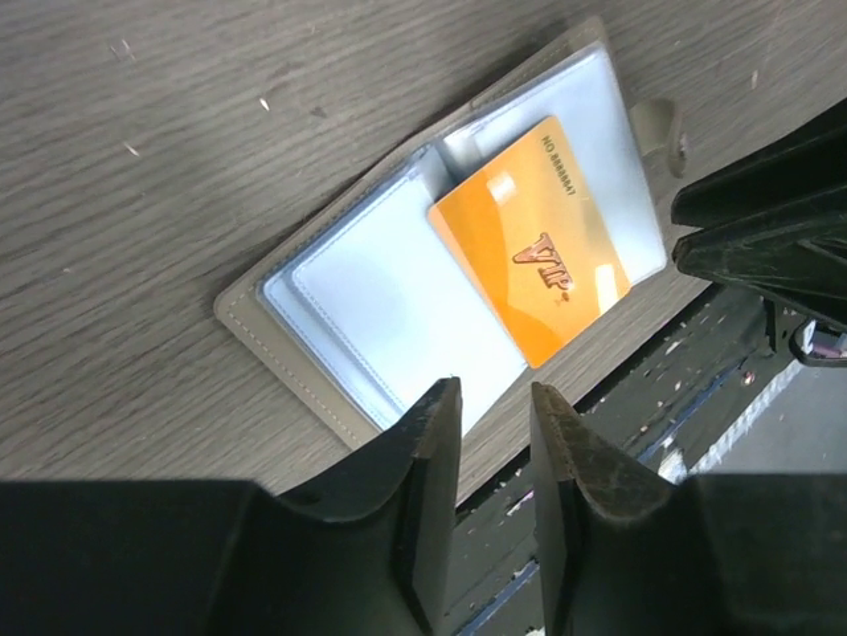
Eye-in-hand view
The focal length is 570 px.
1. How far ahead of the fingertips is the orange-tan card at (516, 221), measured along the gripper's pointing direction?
around 7.0 cm
